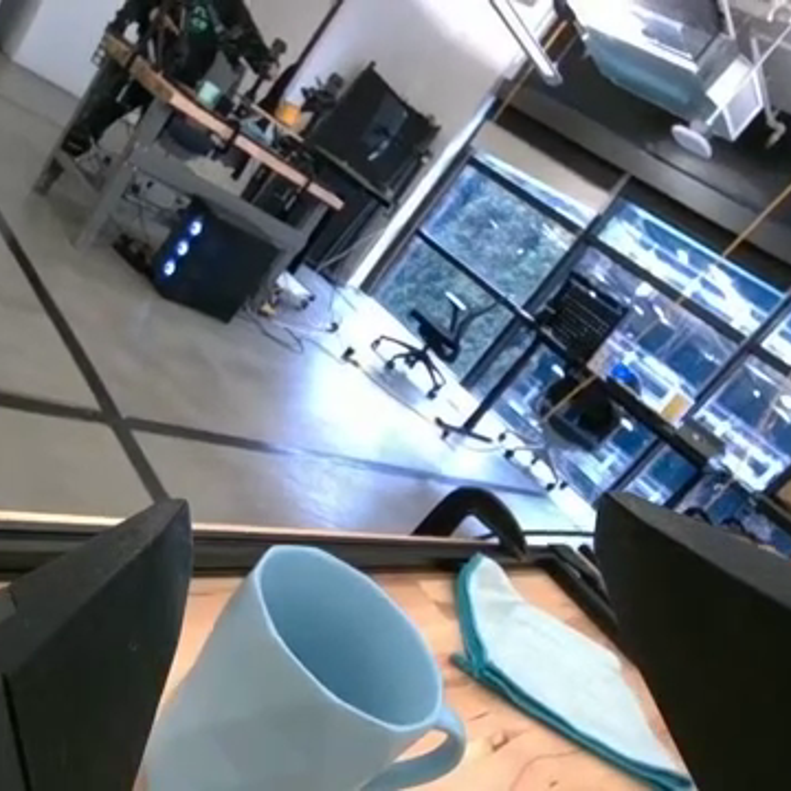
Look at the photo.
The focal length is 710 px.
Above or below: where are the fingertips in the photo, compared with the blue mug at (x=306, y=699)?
above
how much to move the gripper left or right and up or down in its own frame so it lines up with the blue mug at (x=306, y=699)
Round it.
2 centimeters to the left, then 12 centimeters down
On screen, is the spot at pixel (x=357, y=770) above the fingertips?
no
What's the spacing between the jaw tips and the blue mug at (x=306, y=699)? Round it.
15 centimeters
